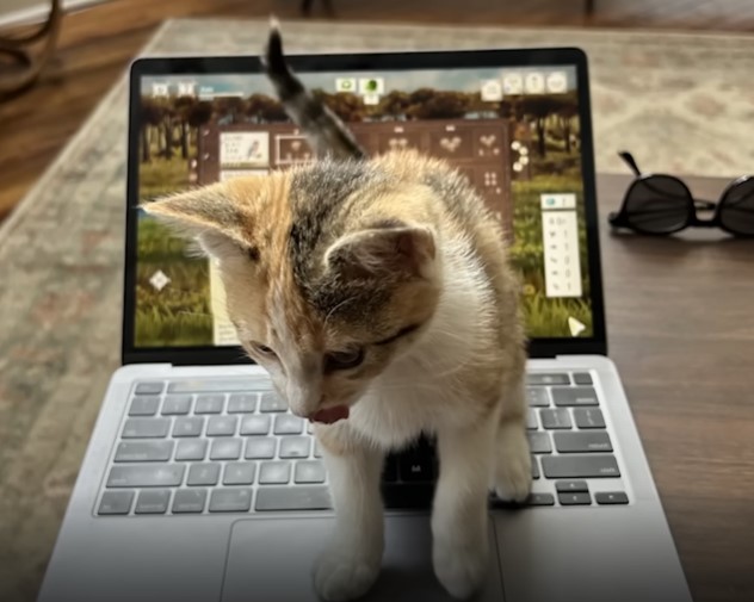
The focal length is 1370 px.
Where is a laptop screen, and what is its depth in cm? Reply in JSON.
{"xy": [384, 118], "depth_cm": 87.5}
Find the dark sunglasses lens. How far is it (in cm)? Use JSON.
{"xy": [659, 205], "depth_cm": 92.9}
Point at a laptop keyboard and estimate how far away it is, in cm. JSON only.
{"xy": [289, 465], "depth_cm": 78.4}
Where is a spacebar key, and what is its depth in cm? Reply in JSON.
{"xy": [292, 498], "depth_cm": 76.6}
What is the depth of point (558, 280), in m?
0.848
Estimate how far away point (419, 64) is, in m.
0.865
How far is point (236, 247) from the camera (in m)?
0.659
